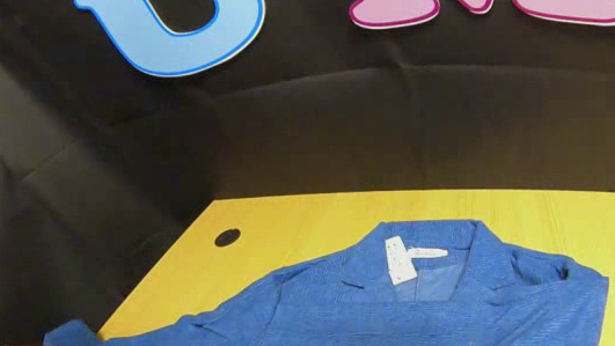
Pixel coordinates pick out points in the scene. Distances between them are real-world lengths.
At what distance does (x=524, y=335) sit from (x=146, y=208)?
943 mm

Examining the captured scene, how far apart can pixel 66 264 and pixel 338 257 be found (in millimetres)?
748

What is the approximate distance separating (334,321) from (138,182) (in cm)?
69.8

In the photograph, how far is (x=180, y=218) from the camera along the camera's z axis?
96.0cm

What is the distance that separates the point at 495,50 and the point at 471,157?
20.8 centimetres

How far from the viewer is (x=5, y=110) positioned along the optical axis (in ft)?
2.283

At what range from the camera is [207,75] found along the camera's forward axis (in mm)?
611

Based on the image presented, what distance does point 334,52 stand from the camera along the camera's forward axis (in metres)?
0.518

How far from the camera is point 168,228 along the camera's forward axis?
3.261 ft

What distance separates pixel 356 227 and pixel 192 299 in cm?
30.5

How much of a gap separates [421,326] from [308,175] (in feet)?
1.339

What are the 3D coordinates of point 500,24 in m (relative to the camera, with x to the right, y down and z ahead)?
(0.237, -0.231, 0.392)

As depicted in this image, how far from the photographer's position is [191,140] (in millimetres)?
733

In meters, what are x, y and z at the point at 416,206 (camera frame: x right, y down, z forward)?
(0.182, 0.058, 0.602)

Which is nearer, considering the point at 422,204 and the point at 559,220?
the point at 559,220

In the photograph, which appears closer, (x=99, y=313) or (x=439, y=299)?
(x=439, y=299)

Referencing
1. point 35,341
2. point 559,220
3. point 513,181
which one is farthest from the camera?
point 35,341

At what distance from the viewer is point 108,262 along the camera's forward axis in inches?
34.61

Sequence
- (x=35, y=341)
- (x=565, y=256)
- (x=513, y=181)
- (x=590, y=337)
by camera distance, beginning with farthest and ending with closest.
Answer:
1. (x=35, y=341)
2. (x=513, y=181)
3. (x=565, y=256)
4. (x=590, y=337)

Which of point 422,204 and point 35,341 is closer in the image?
point 422,204

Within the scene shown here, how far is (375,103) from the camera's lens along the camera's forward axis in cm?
55.3

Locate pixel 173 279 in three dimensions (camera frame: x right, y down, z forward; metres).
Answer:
(-0.253, 0.217, 0.633)

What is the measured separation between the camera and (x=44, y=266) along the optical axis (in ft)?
2.519
